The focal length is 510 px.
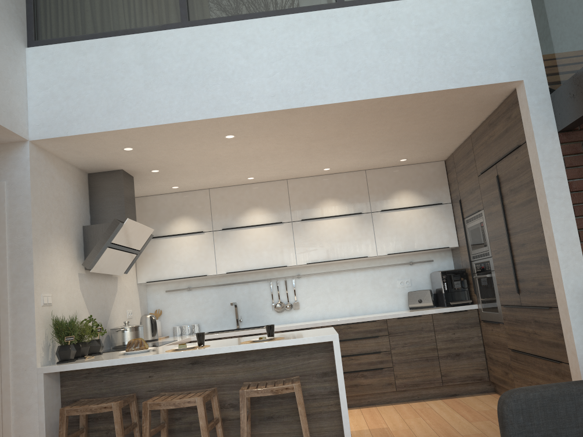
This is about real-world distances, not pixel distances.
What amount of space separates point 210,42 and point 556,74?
93.9 inches

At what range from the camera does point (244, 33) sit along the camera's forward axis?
3.66 m

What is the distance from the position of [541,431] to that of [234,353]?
2.08 metres

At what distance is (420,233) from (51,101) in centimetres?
371

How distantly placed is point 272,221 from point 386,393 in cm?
209

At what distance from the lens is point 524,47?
356 centimetres

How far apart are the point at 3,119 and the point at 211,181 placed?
2.28 meters

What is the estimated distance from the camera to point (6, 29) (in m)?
3.47

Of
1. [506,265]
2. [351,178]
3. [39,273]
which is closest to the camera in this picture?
[39,273]

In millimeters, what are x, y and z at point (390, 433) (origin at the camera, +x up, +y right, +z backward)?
(-1660, 764, -3966)

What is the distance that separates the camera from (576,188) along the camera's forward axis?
340cm

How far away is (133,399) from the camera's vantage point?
3.40 metres

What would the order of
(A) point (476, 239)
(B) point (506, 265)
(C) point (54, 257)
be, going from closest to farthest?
(C) point (54, 257), (B) point (506, 265), (A) point (476, 239)

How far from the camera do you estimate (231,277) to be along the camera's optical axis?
19.0 ft

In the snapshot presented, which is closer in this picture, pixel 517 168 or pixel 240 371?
pixel 240 371

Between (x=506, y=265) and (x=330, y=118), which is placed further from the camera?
(x=506, y=265)

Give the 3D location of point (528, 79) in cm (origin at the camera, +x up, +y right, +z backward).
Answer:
(96, 162, -353)

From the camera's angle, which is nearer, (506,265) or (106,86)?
(106,86)

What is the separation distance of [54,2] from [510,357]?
181 inches

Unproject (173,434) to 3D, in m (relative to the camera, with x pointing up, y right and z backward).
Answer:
(-1.46, -0.80, -3.47)

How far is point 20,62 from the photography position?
360 centimetres

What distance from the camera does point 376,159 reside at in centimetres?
520

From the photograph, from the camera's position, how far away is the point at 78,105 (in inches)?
143
